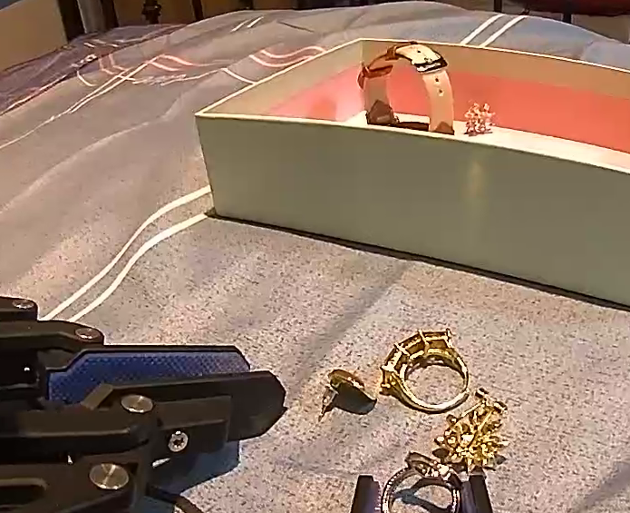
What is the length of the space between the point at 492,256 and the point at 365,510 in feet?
0.37

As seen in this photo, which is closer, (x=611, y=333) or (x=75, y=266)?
(x=611, y=333)

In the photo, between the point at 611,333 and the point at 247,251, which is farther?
the point at 247,251

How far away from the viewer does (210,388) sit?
13.0 cm

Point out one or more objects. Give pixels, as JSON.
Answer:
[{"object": "silver ring", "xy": [419, 509]}]

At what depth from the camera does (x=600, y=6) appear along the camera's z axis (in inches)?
44.12

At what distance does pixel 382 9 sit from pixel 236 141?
384mm

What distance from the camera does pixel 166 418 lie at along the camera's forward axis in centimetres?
11.6

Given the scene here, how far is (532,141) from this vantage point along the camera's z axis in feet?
0.94

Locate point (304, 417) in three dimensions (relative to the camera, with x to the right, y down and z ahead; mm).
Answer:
(-4, 43, 147)

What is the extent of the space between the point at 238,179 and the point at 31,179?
0.19 meters

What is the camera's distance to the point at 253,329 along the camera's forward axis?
18.2 centimetres

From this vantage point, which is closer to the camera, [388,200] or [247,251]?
[388,200]

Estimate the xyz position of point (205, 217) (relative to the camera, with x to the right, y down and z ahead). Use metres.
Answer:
(-0.049, -0.018, 0.248)

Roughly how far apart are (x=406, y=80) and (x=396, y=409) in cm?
23.3

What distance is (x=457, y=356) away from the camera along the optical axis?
6.02 inches

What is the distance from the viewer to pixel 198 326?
0.19 metres

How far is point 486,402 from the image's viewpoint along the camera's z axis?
0.14 m
